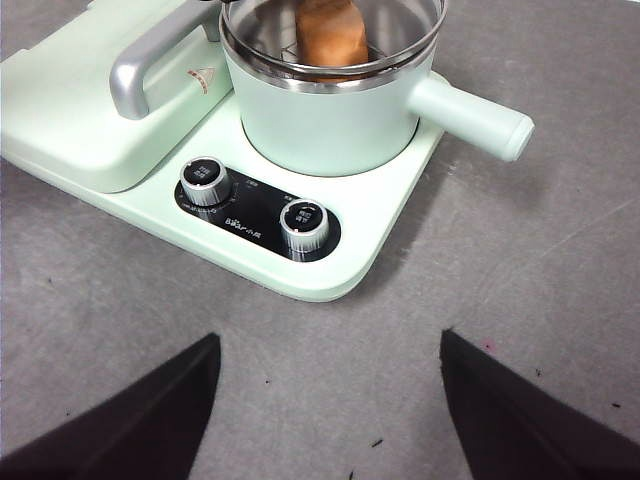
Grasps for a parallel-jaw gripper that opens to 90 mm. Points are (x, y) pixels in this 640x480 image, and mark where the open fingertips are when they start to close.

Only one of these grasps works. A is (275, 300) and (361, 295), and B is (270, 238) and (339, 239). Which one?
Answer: B

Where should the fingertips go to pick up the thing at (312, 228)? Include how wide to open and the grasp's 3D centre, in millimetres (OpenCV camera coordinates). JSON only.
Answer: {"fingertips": [[266, 232], [343, 227]], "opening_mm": 55, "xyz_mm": [-16, -6, 320]}

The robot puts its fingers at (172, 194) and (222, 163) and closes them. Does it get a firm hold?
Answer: Yes

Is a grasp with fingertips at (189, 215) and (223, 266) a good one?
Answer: No

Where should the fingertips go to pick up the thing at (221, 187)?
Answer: [[196, 153], [220, 224]]

